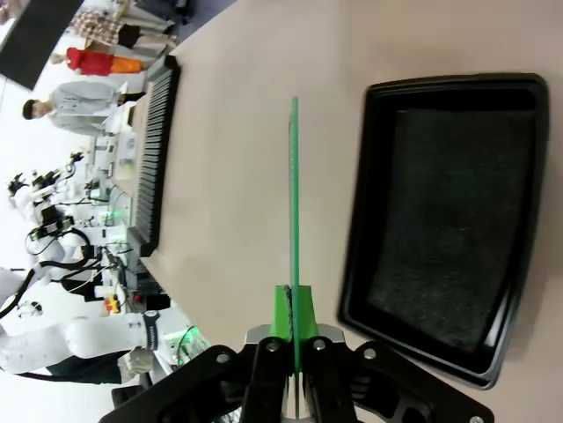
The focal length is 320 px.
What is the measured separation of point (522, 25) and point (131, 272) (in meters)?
2.067

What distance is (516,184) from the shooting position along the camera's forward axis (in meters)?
0.156

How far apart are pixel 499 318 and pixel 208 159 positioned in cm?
47.1

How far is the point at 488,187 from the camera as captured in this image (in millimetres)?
172

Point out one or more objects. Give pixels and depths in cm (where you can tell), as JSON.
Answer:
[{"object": "tray", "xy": [440, 220], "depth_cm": 19.8}, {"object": "board", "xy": [293, 220]}]

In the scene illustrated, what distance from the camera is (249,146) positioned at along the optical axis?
1.366 feet

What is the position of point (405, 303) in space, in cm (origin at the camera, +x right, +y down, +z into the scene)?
(9.0, 6.3, 21.6)

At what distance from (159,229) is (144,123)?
350 mm

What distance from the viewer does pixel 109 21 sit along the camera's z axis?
3.055 metres

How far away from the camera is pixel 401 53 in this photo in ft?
0.770

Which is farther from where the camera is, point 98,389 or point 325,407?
point 98,389

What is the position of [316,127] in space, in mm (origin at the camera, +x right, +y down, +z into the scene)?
(34, -93, 318)

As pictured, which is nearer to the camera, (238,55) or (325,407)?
(325,407)

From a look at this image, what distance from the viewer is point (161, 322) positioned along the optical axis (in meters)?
0.869

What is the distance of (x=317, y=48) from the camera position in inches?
12.46

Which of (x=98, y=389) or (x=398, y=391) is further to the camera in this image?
(x=98, y=389)

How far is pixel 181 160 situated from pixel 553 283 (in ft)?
2.039

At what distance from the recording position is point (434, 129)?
0.203 meters
